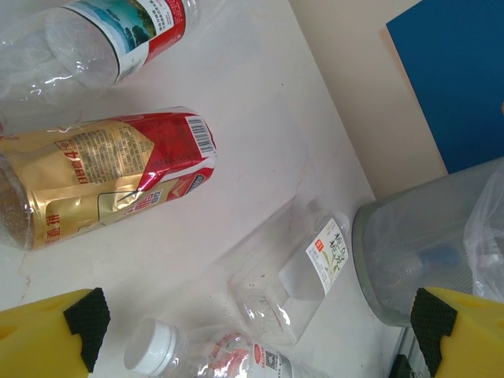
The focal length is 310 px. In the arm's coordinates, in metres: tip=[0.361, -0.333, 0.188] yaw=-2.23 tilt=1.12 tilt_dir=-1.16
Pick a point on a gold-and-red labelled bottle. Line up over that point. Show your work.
Gold-and-red labelled bottle: at (110, 177)
Spot straight below the gripper: (76, 324)
Offset right in the image ≈ -0.018 m (measured parallel to the ground, though from here the point appears right of the landing spot)
Offset up in the image ≈ 0.079 m
Image right, in the arm's axes = (cos(yaw), sin(yaw)) = (cos(-2.23), sin(-2.23)) = (-0.612, -0.790)
Image up, in the arm's axes = (-sin(yaw), cos(yaw)) = (0.790, -0.612)
Move = offset right × image right + offset up × image up = -0.018 × (-0.612, -0.790) + 0.079 × (0.790, -0.612) = (0.073, -0.034) m
Target = tip + move = (0.361, -0.333) + (0.073, -0.034) = (0.434, -0.367) m
Distance to move = √(0.073² + (-0.034)²) = 0.081 m
Lined up before the move (within 0.02 m)? 0.081 ≥ 0.02, so no
